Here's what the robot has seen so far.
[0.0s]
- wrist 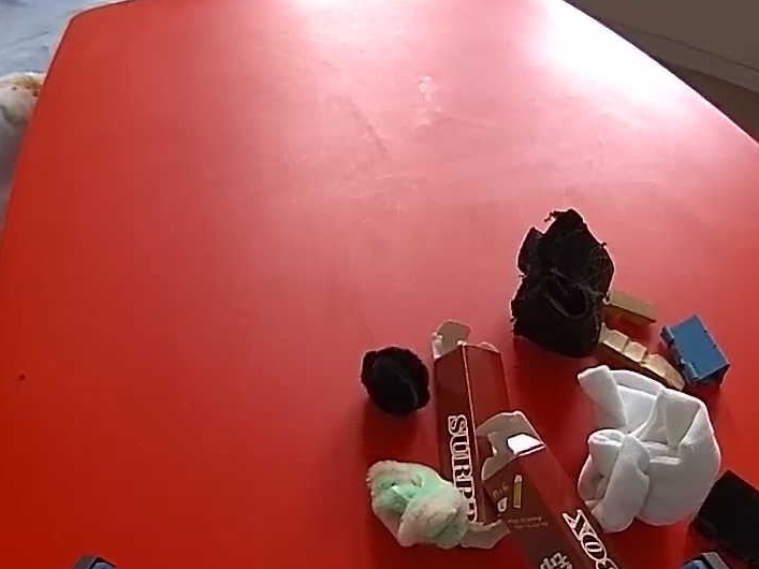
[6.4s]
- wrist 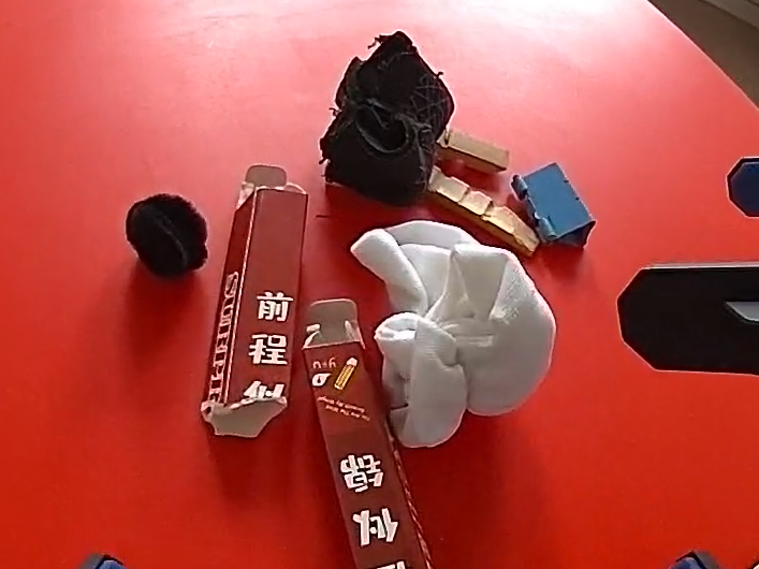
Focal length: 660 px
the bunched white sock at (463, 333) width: 4.3 centimeters.
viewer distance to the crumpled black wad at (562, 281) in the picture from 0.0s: 26.2 centimeters.
